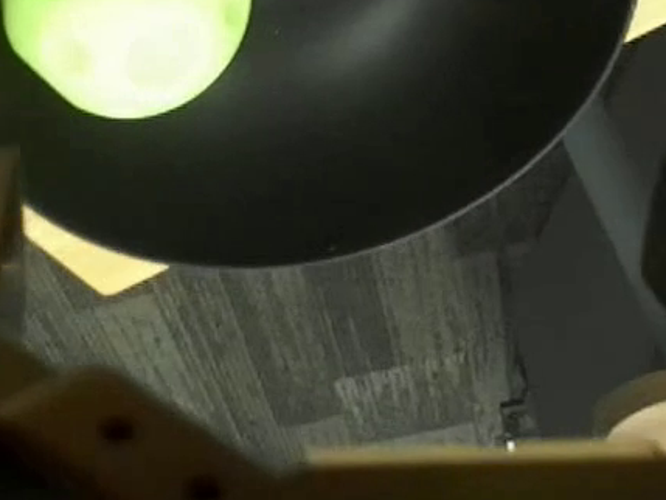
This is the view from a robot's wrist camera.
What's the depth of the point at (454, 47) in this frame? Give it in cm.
33.8 cm
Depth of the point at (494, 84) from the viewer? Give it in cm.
32.9 cm
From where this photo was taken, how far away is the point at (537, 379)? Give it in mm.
1957 mm
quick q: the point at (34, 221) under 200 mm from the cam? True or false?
false
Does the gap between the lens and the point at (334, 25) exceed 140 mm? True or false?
true
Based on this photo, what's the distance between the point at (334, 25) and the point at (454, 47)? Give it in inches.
1.5 in
